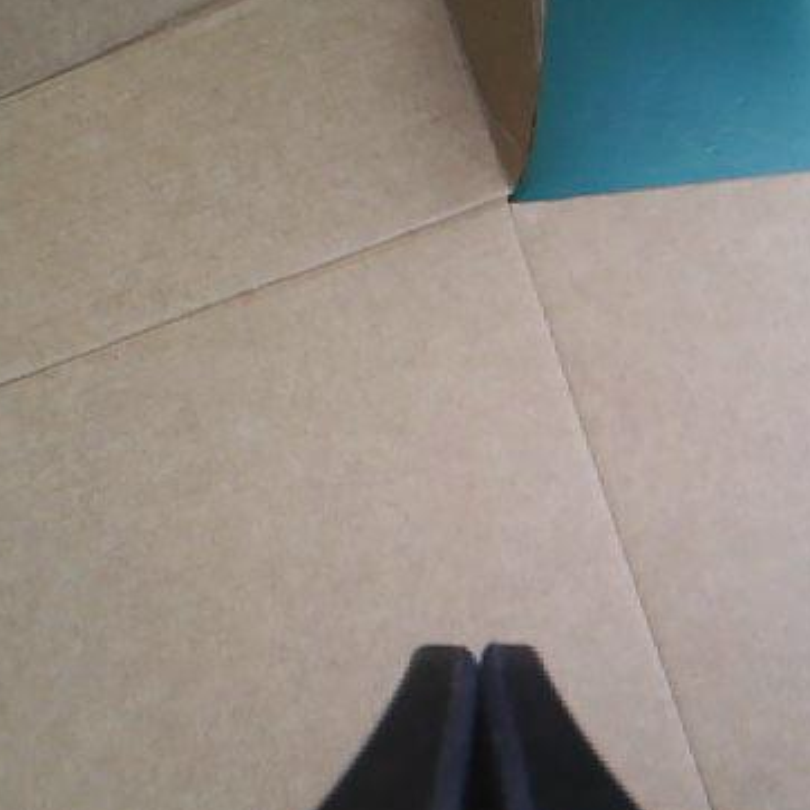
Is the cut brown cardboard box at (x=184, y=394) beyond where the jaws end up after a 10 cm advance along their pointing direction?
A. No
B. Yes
B. Yes
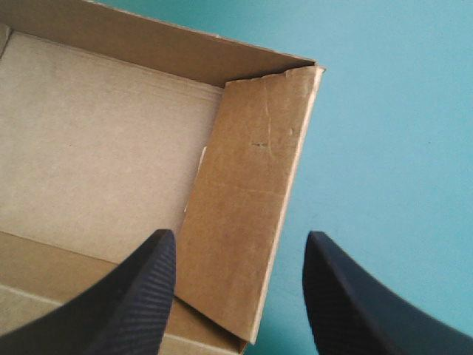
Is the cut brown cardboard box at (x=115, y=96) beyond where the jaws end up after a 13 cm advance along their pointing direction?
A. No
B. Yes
B. Yes
